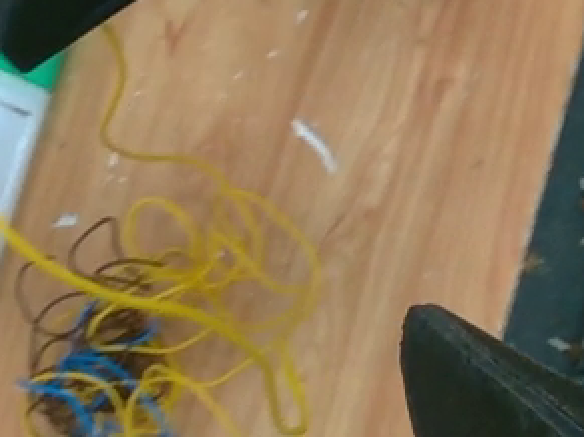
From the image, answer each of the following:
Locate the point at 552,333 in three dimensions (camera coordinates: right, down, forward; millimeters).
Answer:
(120, 54, 428)

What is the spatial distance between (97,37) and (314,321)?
19.8 cm

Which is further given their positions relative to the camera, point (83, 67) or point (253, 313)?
point (83, 67)

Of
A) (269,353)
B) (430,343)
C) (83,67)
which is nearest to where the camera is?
(430,343)

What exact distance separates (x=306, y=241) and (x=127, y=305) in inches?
3.77

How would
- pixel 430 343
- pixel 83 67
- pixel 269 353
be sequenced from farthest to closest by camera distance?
pixel 83 67
pixel 269 353
pixel 430 343

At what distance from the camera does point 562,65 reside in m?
0.446

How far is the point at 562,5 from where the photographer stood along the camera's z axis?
0.452 metres

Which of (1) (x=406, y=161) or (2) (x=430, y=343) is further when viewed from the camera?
(1) (x=406, y=161)

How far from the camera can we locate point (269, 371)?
0.429 m

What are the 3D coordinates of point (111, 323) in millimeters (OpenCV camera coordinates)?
(-94, 54, 439)

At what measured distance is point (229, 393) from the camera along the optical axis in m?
0.430

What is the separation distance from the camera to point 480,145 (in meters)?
0.442

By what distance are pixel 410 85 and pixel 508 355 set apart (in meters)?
0.344

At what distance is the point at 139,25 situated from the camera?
473 mm

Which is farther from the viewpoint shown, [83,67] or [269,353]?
[83,67]

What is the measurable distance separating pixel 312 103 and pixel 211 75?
5.6 cm

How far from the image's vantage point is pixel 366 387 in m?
0.425

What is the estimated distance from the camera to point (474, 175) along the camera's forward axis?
440 millimetres

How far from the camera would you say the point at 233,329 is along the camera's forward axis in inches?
17.14

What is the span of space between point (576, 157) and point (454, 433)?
1.122 ft

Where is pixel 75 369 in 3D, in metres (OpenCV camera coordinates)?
(-0.111, 0.077, 0.431)

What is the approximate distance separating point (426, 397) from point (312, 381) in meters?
0.295
